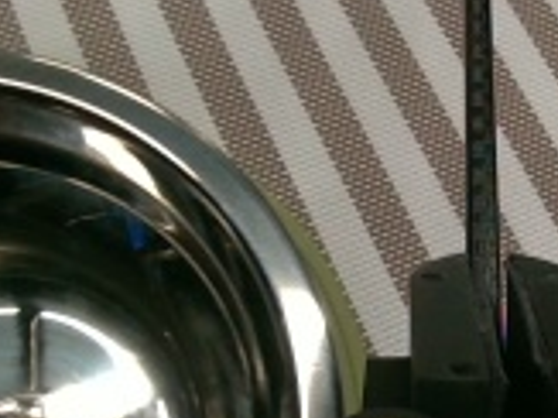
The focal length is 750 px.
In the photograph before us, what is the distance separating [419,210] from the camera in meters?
0.185

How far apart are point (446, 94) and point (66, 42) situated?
0.099m

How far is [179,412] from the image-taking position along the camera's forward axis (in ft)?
0.523

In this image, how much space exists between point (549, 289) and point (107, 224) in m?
0.094

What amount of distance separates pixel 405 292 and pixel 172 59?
86 millimetres

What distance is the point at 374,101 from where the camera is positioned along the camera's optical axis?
19.8 cm

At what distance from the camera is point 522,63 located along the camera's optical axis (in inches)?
7.98

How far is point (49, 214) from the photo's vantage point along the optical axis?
0.159m

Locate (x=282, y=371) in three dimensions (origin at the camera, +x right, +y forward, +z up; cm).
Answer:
(0.1, 12.1, -2.6)

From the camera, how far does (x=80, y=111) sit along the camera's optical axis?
0.459ft

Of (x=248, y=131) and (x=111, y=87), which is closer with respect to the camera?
(x=111, y=87)

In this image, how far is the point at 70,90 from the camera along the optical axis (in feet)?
0.462

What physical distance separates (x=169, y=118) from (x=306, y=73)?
0.073 meters

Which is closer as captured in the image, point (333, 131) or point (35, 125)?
point (35, 125)

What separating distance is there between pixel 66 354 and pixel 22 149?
0.046m

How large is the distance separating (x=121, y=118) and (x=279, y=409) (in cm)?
5.7

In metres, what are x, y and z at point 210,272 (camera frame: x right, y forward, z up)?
(-0.012, 0.140, -0.012)

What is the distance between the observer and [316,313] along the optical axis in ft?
0.403

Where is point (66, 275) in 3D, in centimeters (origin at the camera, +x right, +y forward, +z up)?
(-4.4, 16.8, -1.5)

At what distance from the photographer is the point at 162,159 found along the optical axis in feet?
0.444
